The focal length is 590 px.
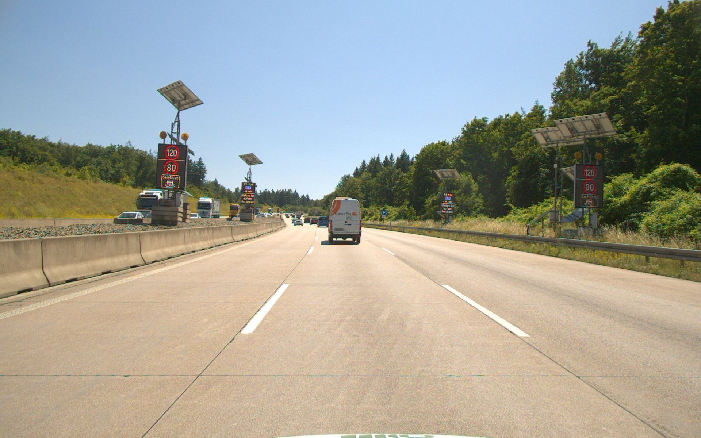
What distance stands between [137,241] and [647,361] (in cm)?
1562

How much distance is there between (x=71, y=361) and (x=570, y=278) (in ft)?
41.8

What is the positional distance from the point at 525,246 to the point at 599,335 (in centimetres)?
2243

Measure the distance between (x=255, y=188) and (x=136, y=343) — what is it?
52640 mm

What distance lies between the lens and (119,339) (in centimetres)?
757

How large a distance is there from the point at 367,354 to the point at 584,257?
18.1 m

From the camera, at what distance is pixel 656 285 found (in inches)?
552

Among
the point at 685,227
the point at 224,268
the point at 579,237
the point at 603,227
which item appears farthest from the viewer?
the point at 603,227

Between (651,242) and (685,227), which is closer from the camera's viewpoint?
(651,242)

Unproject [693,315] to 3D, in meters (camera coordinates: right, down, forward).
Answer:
(5.51, 1.56, 9.64)

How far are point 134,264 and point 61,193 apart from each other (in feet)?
219

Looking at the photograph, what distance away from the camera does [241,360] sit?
648 cm

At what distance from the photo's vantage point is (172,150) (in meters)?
28.1

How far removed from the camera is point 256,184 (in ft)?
194

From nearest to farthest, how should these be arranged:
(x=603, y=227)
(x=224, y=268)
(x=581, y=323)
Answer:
1. (x=581, y=323)
2. (x=224, y=268)
3. (x=603, y=227)

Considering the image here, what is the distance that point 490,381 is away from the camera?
5627mm

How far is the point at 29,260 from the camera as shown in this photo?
480 inches

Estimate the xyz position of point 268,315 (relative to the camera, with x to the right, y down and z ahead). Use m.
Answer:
(-1.40, 1.52, 9.44)

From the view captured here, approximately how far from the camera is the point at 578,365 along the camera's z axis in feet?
20.5

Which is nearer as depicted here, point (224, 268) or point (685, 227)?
point (224, 268)

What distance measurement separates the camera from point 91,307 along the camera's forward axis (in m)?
10.2

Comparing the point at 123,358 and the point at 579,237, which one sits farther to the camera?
the point at 579,237

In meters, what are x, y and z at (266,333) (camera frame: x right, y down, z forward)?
(-1.22, 1.51, 7.96)
